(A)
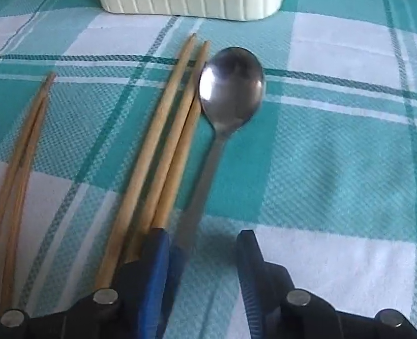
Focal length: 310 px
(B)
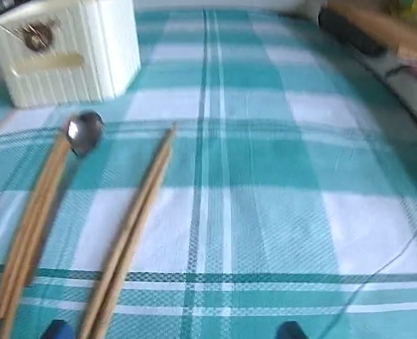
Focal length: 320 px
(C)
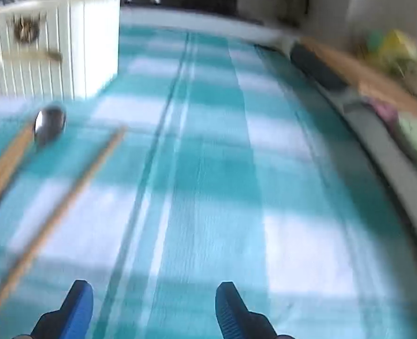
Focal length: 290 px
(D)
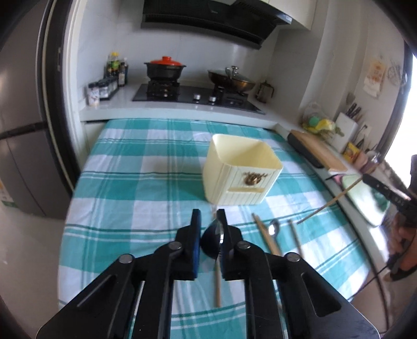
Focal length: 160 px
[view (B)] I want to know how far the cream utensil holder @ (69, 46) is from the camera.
The camera is separated from the cream utensil holder @ (69, 46) by 30.7 cm.
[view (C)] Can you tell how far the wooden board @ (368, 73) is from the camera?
The camera's distance to the wooden board @ (368, 73) comes out to 48.0 cm.
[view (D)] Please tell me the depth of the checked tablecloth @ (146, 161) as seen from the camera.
The picture puts the checked tablecloth @ (146, 161) at a depth of 45.1 cm.
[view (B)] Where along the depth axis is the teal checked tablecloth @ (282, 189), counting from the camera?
The camera's distance to the teal checked tablecloth @ (282, 189) comes out to 24.5 cm.
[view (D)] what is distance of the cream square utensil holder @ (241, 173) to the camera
Along the camera's viewing axis, the cream square utensil holder @ (241, 173) is 32.4 cm out.
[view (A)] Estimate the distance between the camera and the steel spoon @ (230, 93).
The distance from the camera to the steel spoon @ (230, 93) is 15.7 cm.
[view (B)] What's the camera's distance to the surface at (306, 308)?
The distance between the lens and the surface at (306, 308) is 16.9 cm.
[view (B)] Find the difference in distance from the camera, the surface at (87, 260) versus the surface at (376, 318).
The difference in camera distance, the surface at (87, 260) minus the surface at (376, 318), is 2.9 cm.
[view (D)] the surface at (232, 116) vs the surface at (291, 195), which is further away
Of the surface at (232, 116) and the surface at (291, 195), the one farther from the camera is the surface at (232, 116).
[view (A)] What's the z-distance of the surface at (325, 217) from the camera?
The surface at (325, 217) lies at roughly 13.2 cm from the camera.
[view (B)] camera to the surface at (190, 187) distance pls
The depth of the surface at (190, 187) is 24.5 cm.
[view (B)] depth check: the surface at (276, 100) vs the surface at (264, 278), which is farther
Out of the surface at (276, 100) and the surface at (264, 278), the one further from the camera is the surface at (276, 100).
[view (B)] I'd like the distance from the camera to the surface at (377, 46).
Relative to the camera, the surface at (377, 46) sits at a depth of 41.3 cm.
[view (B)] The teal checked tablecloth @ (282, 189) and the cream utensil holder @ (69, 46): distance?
Between the teal checked tablecloth @ (282, 189) and the cream utensil holder @ (69, 46), the distance is 26.4 cm.
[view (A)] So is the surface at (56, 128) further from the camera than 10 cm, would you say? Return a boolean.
true
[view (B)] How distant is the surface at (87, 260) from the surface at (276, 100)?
The distance from the surface at (276, 100) to the surface at (87, 260) is 27.0 cm.
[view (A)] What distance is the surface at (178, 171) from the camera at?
Along the camera's viewing axis, the surface at (178, 171) is 14.9 cm out.
